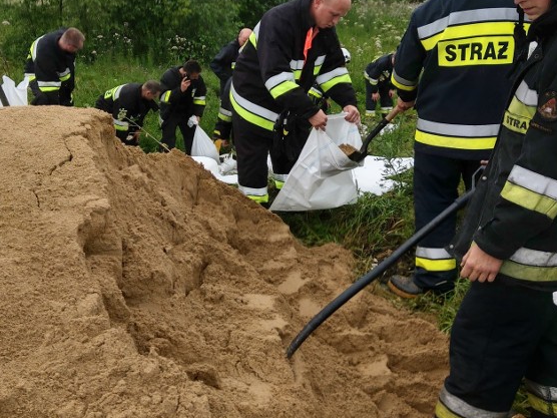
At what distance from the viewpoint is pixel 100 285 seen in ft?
6.99

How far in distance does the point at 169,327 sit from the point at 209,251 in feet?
2.75

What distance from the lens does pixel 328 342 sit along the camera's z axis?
3123 millimetres

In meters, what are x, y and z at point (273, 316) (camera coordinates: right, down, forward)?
(-0.02, 0.50, 2.80)

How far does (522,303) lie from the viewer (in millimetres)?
2296

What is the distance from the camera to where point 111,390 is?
1771mm

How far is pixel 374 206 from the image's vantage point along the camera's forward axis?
15.6 ft

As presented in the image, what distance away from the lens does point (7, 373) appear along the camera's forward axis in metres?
1.75

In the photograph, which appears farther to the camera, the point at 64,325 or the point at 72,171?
the point at 72,171

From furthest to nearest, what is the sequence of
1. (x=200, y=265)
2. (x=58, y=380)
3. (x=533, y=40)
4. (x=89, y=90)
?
(x=89, y=90) > (x=200, y=265) > (x=533, y=40) > (x=58, y=380)

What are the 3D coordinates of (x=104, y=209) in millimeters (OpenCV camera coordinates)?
(-700, 0, 2327)

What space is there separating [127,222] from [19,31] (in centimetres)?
913

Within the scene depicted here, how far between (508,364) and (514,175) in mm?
786

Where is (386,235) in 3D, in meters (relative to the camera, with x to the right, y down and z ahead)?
(0.83, 0.20, 4.62)

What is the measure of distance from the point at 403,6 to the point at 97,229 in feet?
63.7

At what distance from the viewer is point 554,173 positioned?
1986 mm

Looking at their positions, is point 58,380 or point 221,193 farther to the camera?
point 221,193

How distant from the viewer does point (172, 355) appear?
2209 millimetres

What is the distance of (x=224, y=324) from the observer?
101 inches

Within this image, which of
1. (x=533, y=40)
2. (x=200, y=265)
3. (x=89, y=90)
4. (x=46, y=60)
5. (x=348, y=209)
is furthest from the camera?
(x=89, y=90)

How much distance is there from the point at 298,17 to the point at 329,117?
35.3 inches

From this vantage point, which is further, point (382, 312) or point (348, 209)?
point (348, 209)

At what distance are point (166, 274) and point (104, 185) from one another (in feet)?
1.52
